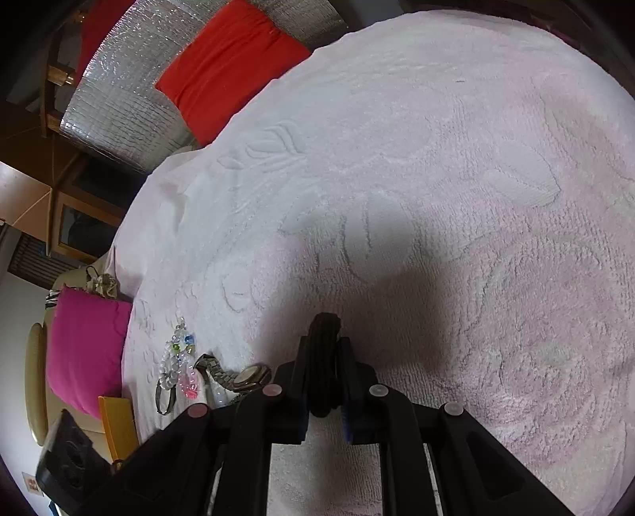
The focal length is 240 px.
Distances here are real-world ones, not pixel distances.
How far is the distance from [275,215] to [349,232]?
71 mm

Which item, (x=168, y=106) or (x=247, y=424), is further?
(x=168, y=106)

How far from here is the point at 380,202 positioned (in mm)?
138

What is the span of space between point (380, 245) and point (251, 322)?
0.349ft

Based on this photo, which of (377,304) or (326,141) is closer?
(377,304)

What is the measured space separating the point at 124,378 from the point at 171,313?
0.396 m

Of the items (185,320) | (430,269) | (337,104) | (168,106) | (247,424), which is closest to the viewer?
(247,424)

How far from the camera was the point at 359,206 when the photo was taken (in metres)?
0.145

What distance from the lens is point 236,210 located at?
235 millimetres

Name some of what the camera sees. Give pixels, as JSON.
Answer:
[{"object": "black ribbed band", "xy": [324, 329]}, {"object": "magenta cushion", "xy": [87, 345]}]

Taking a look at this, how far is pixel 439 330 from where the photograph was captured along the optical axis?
4.04 inches

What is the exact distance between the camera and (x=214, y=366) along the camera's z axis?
0.186m

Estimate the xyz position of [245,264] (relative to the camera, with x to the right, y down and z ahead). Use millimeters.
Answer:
(-62, -12, 191)

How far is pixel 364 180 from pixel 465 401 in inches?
5.49

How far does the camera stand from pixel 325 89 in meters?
0.226

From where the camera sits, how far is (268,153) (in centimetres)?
23.9

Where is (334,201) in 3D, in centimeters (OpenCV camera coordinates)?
(0.9, -5.2, 15.7)

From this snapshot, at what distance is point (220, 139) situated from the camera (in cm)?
40.1
